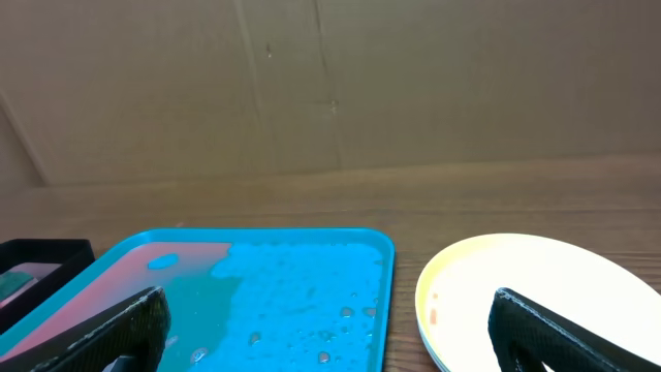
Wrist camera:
> The point at column 462, row 316 from the point at column 496, row 308, distance?
(A) 43.6 cm
(B) 82.0 cm
(C) 154.2 cm
(D) 23.2 cm
(D)
> Now determine: the point at column 655, row 257 or the point at column 155, row 228, which is farther from the camera?
(A) the point at column 155, row 228
(B) the point at column 655, row 257
(A)
> The point at column 616, row 229 is how far from the camera?
(A) 37.0 cm
(B) 26.4 cm
(A)
